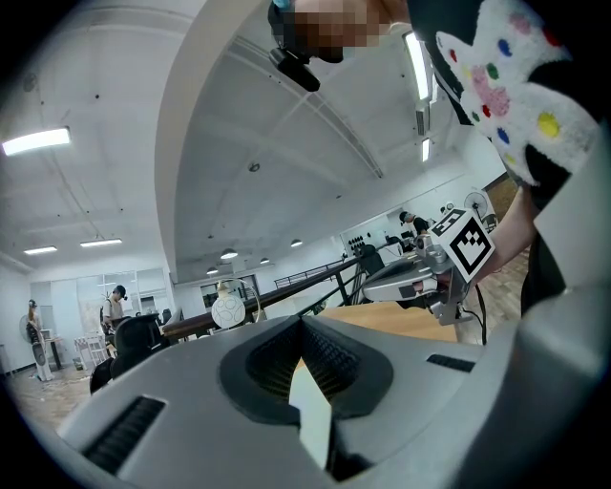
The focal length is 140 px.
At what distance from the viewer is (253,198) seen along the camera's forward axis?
361.2cm

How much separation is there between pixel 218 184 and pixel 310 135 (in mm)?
2166

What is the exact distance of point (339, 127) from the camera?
2.26m

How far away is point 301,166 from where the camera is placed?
10.449 ft

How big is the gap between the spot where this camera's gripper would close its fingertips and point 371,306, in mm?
854

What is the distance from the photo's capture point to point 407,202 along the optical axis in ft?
14.14

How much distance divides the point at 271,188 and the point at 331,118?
84.40 inches

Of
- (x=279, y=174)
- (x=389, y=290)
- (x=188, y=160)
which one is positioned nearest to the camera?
(x=389, y=290)

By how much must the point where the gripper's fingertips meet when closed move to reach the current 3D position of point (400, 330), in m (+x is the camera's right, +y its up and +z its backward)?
(0.367, -0.279, -0.331)

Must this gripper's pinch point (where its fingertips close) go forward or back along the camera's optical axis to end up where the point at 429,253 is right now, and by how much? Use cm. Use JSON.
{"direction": "forward", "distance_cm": 5.8}

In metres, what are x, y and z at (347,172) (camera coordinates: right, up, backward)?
(1.366, 2.175, -3.976)

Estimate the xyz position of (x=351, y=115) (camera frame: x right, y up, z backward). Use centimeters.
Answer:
(91.1, 240.3, -206.4)

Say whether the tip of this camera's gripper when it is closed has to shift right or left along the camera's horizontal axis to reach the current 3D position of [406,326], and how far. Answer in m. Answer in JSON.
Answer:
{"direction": "right", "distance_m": 0.398}

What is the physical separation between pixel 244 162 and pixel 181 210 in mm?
1995

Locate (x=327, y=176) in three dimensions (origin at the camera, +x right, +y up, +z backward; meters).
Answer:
(0.723, 1.954, -3.863)

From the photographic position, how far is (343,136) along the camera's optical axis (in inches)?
97.56

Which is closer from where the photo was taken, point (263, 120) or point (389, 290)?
point (389, 290)

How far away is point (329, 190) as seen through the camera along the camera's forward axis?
4558mm

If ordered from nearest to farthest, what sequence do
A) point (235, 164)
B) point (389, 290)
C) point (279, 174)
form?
point (389, 290) < point (235, 164) < point (279, 174)

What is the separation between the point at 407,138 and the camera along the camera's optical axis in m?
2.96

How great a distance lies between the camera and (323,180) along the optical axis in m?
3.96

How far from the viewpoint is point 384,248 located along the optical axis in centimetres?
206.7

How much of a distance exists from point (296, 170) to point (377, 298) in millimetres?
3590

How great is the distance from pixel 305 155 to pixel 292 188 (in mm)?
1113

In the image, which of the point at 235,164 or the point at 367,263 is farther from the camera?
the point at 235,164

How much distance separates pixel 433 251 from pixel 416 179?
588.2 centimetres
